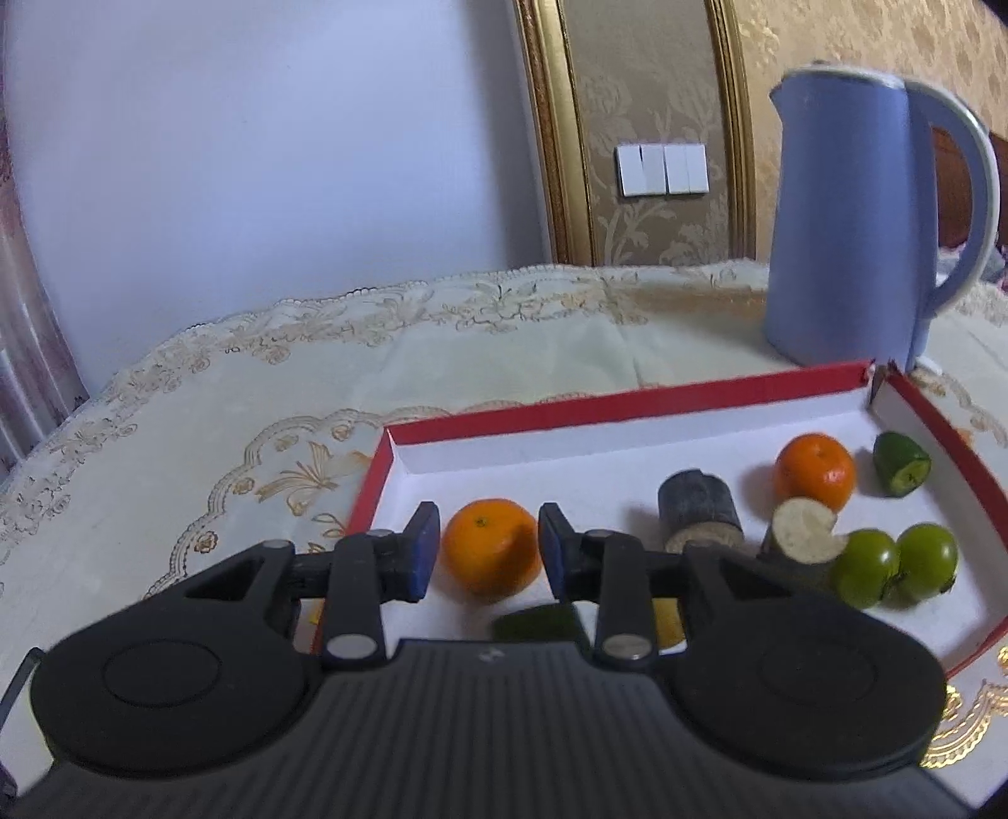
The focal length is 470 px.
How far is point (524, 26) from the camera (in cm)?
58.1
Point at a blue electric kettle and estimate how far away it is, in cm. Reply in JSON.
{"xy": [855, 215], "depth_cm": 22.6}
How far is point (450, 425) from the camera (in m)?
0.259
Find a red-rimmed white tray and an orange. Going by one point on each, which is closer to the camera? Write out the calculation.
Red-rimmed white tray: at (404, 459), depth ≈ 26.7 cm
Orange: at (492, 545), depth ≈ 17.6 cm
Compare the depths: 17.6 < 26.7
Closer: orange
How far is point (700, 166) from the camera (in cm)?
71.3
